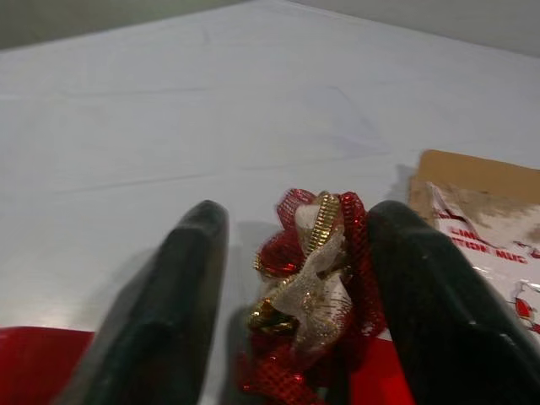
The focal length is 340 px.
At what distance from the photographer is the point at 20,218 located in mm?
143

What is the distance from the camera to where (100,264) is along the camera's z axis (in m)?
0.130

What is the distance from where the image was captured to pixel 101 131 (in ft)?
0.659

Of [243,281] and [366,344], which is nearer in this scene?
[366,344]

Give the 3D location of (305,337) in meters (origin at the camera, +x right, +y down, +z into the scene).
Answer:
(0.009, 0.034, 0.084)

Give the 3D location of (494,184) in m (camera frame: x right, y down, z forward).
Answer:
(0.120, -0.007, 0.180)

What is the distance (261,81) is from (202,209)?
211mm

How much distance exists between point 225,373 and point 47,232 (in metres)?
0.095

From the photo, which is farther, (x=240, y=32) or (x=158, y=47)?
(x=240, y=32)

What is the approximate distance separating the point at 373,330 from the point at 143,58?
294 mm

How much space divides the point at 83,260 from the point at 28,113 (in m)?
0.131

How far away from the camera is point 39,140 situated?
0.613 feet

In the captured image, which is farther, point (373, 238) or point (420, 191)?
point (420, 191)

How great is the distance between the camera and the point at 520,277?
142mm

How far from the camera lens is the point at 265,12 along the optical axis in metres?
0.482

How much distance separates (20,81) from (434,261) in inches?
11.18

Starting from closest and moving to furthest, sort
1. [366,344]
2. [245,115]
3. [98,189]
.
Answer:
[366,344] < [98,189] < [245,115]

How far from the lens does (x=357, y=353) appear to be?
9.1 centimetres

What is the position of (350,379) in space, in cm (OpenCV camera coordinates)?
(2.1, 4.7, 8.8)

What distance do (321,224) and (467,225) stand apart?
99 mm

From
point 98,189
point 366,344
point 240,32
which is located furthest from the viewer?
point 240,32

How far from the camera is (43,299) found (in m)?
0.117

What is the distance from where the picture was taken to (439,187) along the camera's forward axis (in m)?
0.173
